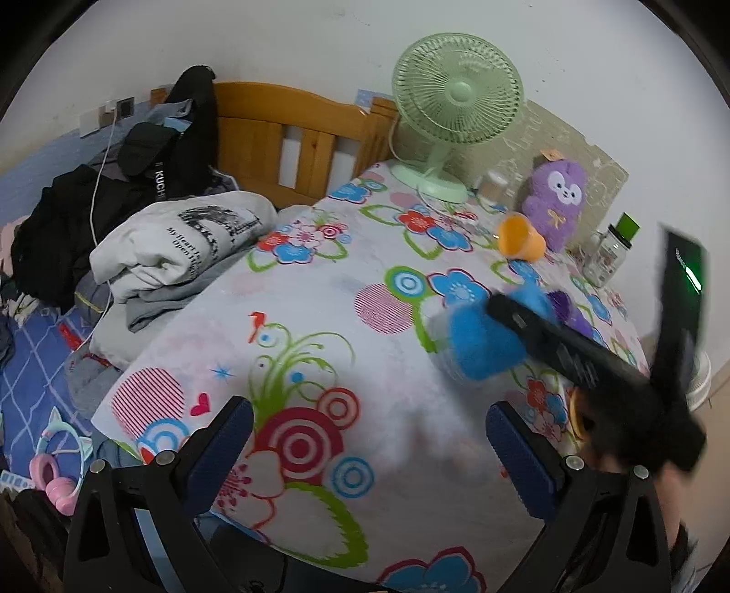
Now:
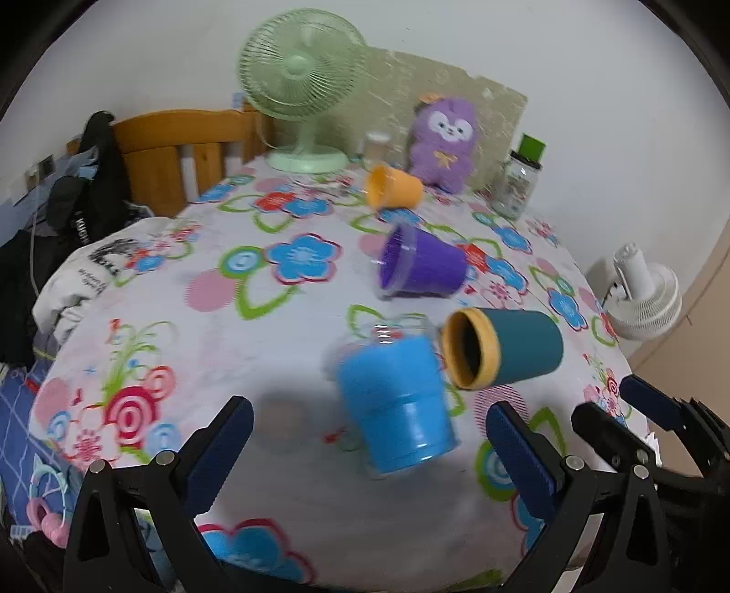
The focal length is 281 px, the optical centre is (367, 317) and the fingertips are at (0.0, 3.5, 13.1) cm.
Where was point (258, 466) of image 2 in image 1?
[450, 498]
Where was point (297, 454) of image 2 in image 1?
[481, 487]
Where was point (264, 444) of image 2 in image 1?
[455, 478]
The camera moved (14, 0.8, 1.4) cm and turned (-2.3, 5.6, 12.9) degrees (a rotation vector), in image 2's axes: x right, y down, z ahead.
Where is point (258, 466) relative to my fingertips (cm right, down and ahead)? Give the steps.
Same point in image 1: (450, 498)
Lens distortion: too large to triangulate
Depth ≈ 15.4 cm
Right of the camera ≈ -7.1 cm
Down from the camera ≈ 9.6 cm
Offset = (right, down, depth) − fingertips = (-7.1, 9.6, 15.4) − (0.0, 3.5, 13.1) = (-7.1, 6.1, 2.3) cm
If I closed now, would that point be between the fingertips? no
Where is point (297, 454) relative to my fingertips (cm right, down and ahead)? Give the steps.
Same point in image 1: (481, 487)
Lens distortion: too large to triangulate
Depth ≈ 16.5 cm
Right of the camera ≈ -4.6 cm
Down from the camera ≈ 9.0 cm
Offset = (right, down, depth) − fingertips = (-4.6, 9.0, 16.5) − (0.0, 3.5, 13.1) = (-4.6, 5.5, 3.4) cm
If I closed now, would that point be between the fingertips? no
